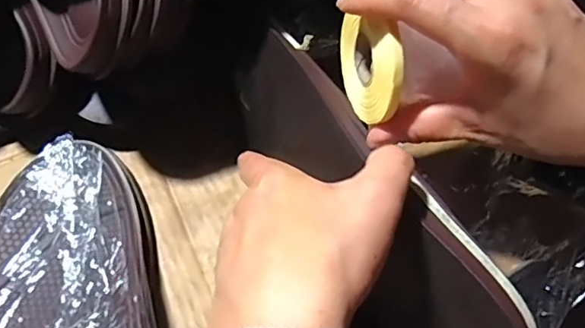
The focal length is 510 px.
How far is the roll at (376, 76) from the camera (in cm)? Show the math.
Endpoints: (370, 17), (370, 126)
True size: about 5.8 cm
Apparent size = 126 - 17 = 109 px
Depth = focal length * true size / apparent size = 510 * 5.8 / 109 = 27.1 cm
